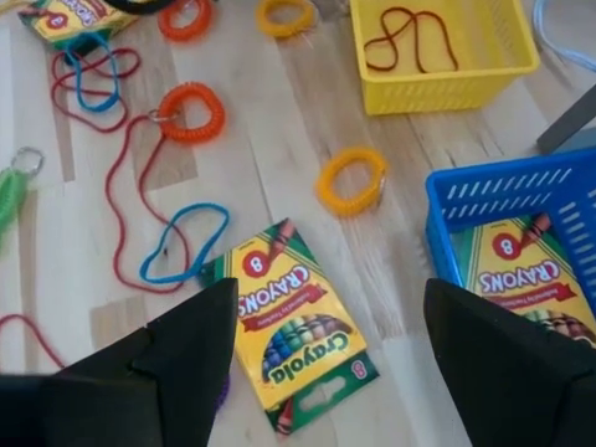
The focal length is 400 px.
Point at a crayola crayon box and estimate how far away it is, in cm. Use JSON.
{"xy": [299, 342], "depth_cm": 24.3}
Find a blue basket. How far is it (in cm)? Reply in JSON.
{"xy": [575, 185], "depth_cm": 24.4}
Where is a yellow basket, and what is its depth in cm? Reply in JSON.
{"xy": [496, 54], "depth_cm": 29.8}
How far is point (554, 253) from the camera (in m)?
0.255
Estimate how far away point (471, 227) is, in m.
0.265
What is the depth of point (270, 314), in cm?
24.9
